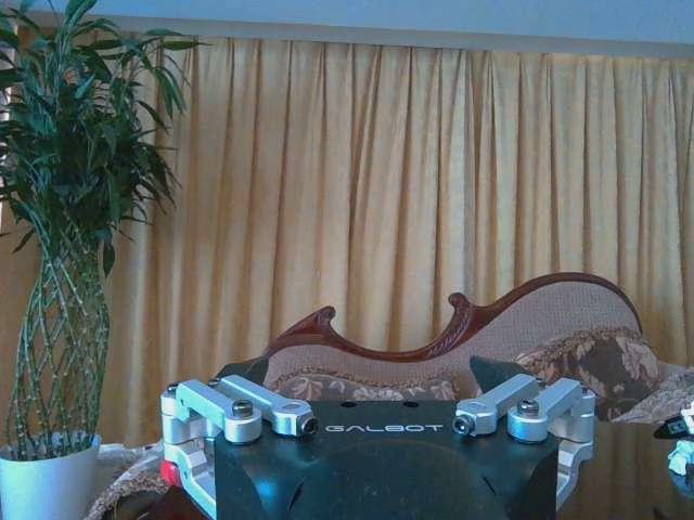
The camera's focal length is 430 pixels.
So how far away from us is the spot at pixel [570, 92] in this picture? Answer in a sentence. The spot at pixel [570, 92] sits about 8.1 ft away.
Of the spot at pixel [670, 161] and the spot at pixel [411, 28], which has the smaller depth? Answer in a sentence. It's the spot at pixel [411, 28].
For this image, determine the depth of the spot at pixel [642, 35]. Tell me briefly. Maybe 6.9 ft.
Tell me the distance between the camera and the spot at pixel [461, 173]. Answer in a sentence. The camera is 7.8 ft from the spot at pixel [461, 173].
What distance is the spot at pixel [378, 239] from the camera at? Answer in a sentence. That's 7.8 ft.
Give me the depth of the spot at pixel [305, 374]. Tell me briefly. Roughly 5.1 ft.
